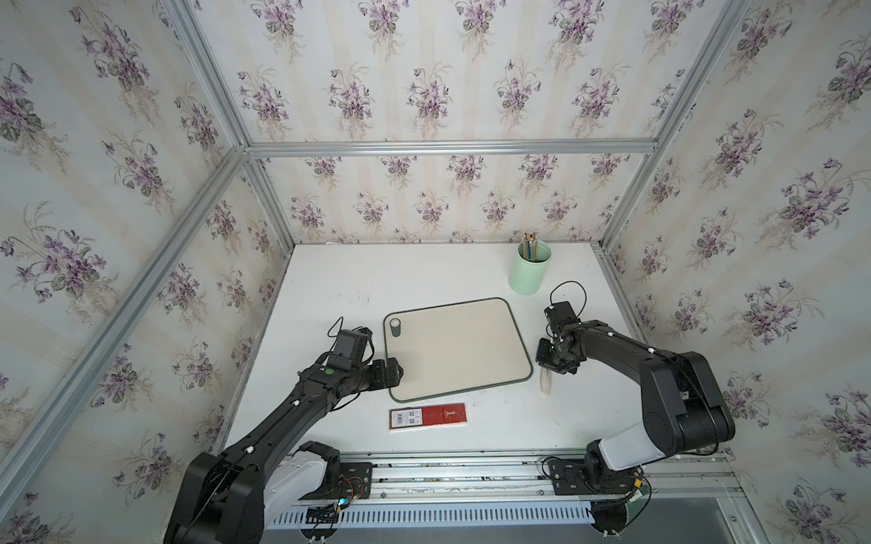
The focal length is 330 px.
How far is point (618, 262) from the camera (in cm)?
122.4
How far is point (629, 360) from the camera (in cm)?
53.8
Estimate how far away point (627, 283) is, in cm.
118.2
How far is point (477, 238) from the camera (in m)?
1.267
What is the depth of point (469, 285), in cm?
110.8
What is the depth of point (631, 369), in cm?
53.7
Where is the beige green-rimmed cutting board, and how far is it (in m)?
(460, 346), 0.966 m
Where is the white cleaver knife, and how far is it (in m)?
(545, 372), 0.899 m
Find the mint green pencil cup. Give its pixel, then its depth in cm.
(527, 274), 102.8 cm
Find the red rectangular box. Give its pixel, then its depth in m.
(438, 415), 0.826 m
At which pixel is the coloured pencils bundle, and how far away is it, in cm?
(529, 241), 99.3 cm
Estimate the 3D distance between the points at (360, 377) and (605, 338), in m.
0.497
